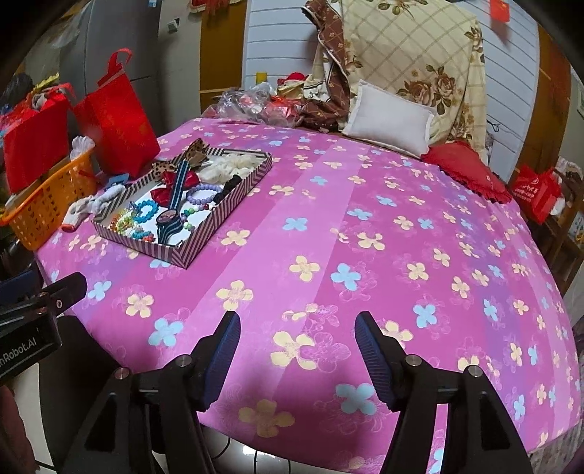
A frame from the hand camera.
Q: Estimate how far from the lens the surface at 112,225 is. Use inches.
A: 12 in
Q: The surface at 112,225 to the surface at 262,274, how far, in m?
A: 0.30 m
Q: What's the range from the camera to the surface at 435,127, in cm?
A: 84 cm
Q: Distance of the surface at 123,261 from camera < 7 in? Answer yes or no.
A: no
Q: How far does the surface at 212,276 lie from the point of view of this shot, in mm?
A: 261 mm
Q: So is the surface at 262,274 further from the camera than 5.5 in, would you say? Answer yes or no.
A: yes
